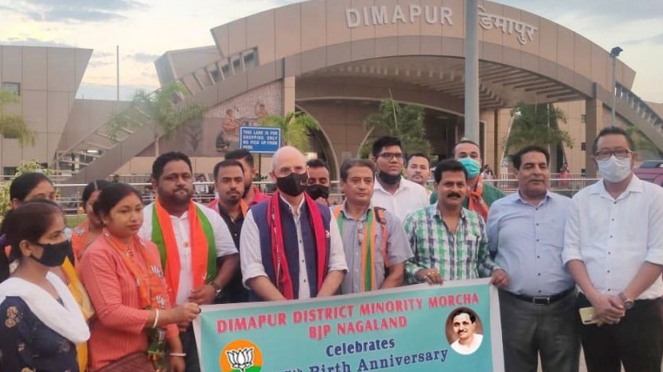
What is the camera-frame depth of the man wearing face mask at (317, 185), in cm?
473.8
